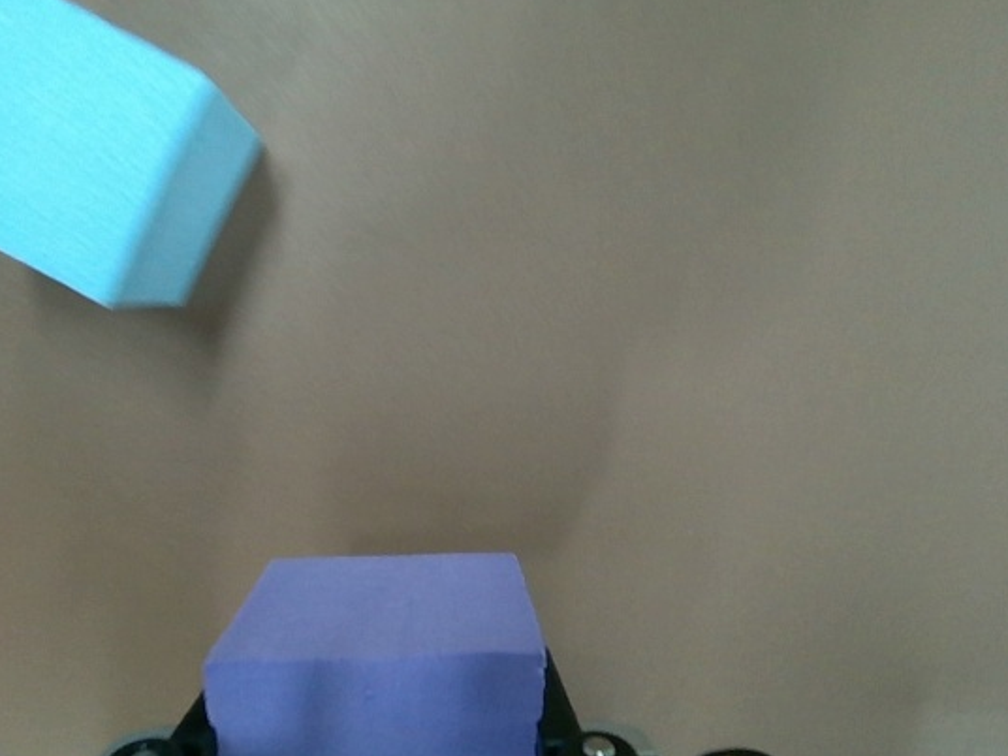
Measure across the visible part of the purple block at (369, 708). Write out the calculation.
True size: about 5.7 cm
Edge pixels: (207, 708), (540, 708)
Size in the image = 540 - 207 = 333 px
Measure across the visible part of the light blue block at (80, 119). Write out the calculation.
True size: about 5.8 cm
Edge pixels: (10, 255), (125, 33)
Size in the image = sqrt((125 - 10)^2 + (255 - 33)^2) = 250 px
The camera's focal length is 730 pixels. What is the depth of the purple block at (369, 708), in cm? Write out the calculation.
Distance = focal length * true size / size in the image = 730 * 5.7 / 333 = 12.5 cm
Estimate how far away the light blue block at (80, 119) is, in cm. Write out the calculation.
Distance = focal length * true size / size in the image = 730 * 5.8 / 250 = 16.9 cm
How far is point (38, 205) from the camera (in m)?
0.170
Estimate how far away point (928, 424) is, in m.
0.250
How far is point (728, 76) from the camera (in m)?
0.228
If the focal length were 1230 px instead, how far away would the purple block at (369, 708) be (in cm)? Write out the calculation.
Distance = focal length * true size / size in the image = 1230 * 5.7 / 333 = 21.1 cm
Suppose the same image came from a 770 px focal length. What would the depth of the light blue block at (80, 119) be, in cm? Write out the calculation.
Distance = focal length * true size / size in the image = 770 * 5.8 / 250 = 17.9 cm
